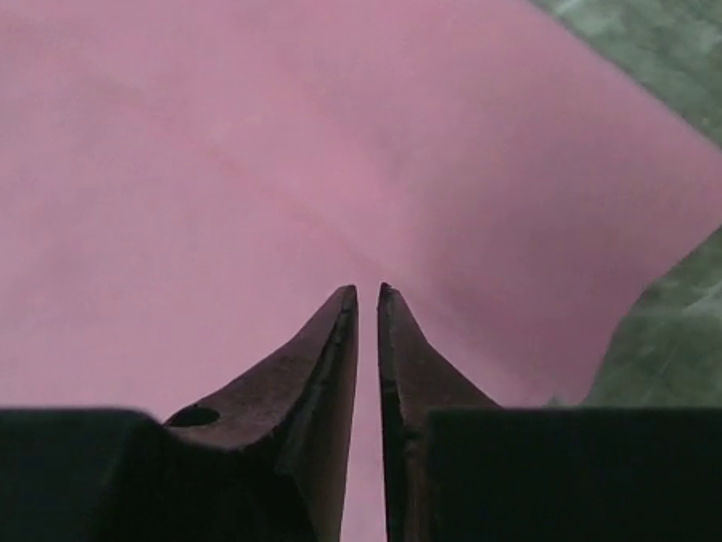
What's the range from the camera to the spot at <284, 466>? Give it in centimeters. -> I'd say 6.8 cm.
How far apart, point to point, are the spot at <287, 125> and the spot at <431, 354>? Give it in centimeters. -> Somewhere around 11.1 cm.
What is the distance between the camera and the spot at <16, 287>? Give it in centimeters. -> About 20.4 cm.
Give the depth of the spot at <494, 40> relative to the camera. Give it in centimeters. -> 18.6 cm.
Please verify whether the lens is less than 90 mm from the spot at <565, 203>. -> no
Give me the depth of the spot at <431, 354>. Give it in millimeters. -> About 102 mm from the camera.
